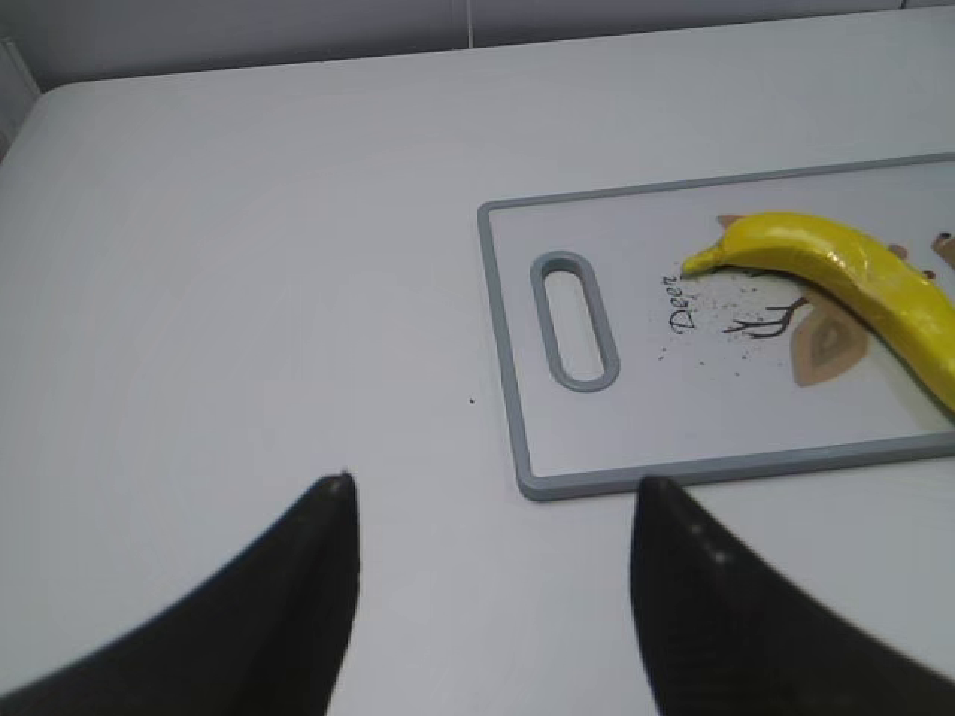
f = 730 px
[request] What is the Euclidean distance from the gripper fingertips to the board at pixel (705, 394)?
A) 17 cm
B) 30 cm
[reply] B)
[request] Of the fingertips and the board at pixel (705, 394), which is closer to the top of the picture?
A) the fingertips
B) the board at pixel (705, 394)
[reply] B)
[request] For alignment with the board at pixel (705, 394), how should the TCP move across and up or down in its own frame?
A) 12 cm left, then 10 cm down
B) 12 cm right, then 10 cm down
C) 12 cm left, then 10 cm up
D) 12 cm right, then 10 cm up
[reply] B)
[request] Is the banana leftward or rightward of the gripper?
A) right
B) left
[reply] A)
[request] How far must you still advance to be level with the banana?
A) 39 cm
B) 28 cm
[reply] B)
